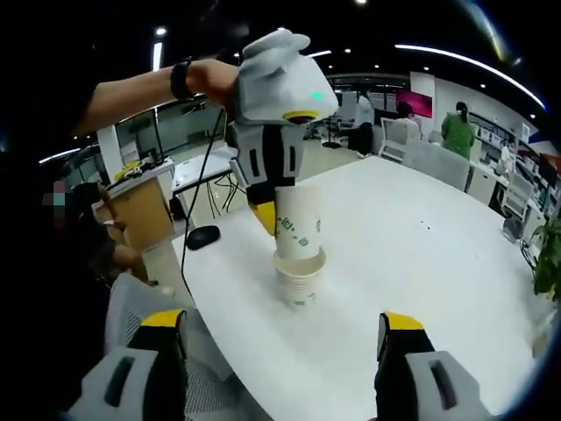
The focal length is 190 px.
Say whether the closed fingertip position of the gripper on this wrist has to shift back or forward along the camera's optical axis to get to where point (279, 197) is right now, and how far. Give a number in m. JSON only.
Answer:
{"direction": "forward", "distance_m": 0.068}

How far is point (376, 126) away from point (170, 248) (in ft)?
12.80

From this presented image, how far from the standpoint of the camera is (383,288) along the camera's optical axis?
0.30 metres

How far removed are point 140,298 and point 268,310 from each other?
0.712 feet

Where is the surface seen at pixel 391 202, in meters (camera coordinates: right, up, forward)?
(0.390, 0.074, 0.563)

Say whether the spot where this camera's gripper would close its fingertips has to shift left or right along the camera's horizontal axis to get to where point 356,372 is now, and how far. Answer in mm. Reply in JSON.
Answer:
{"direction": "right", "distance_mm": 100}

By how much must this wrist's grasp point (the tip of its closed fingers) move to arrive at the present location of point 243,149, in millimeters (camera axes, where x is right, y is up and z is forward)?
(-46, 123, 30)

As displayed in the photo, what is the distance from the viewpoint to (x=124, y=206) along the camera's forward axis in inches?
49.21

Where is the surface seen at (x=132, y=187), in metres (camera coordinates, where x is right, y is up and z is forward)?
(-1.334, 0.326, 1.247)

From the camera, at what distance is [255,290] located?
1.103 feet

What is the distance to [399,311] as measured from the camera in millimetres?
256

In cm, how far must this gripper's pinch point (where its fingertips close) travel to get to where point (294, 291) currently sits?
13.0

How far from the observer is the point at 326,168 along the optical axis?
270.0cm

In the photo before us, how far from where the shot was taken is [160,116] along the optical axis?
3993 mm

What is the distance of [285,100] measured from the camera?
103 millimetres

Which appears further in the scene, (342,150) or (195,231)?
(342,150)

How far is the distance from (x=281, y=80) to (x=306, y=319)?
1.046 feet

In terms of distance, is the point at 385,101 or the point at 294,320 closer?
the point at 294,320

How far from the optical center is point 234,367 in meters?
0.21

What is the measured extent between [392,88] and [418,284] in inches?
199.51

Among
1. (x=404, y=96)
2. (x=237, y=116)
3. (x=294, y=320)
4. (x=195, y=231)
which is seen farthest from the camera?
(x=404, y=96)

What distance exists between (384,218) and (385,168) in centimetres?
51.2

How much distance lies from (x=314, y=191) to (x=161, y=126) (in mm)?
6126

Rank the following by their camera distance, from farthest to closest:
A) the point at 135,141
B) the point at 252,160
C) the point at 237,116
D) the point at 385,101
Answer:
1. the point at 135,141
2. the point at 385,101
3. the point at 252,160
4. the point at 237,116

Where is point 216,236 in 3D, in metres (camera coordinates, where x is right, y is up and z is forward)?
(-0.171, -0.035, 0.466)

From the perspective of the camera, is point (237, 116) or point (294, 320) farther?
point (294, 320)

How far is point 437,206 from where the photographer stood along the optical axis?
52.0cm
